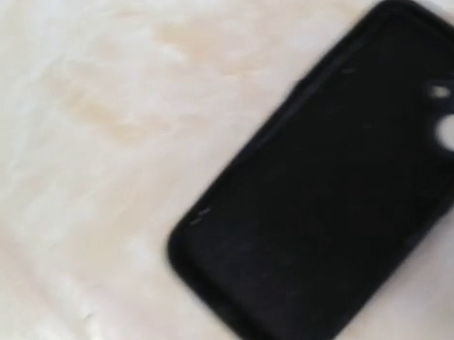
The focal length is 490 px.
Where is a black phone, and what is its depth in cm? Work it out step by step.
Position in the image: (349, 171)
Opposite edges: (274, 112), (419, 241)
Size in pixels = √((419 - 274)² + (241 - 112)²) = 194 px
Physical size ≈ 8.0 cm
Distance from the camera = focal length · physical size / size in pixels = 490 · 8.0 / 194 = 20.2 cm
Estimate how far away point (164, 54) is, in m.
0.222
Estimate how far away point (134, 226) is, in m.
0.208
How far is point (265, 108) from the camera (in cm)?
20.7
